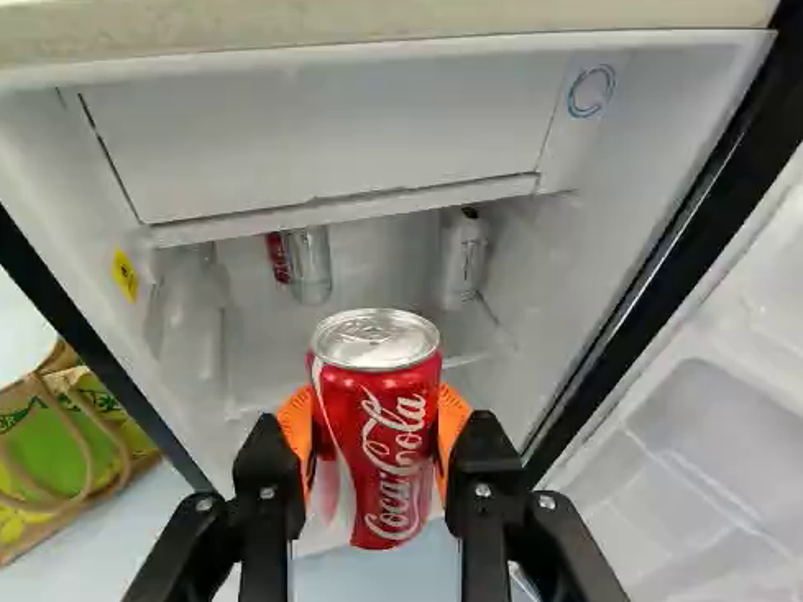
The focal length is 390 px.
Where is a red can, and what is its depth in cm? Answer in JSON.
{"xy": [394, 458], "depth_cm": 16.4}
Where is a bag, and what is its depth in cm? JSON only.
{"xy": [12, 473], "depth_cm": 68.3}
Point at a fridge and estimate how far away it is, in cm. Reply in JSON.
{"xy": [324, 9], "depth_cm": 16.3}
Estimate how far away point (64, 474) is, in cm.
74.2
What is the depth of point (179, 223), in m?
0.300
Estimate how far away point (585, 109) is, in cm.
31.5
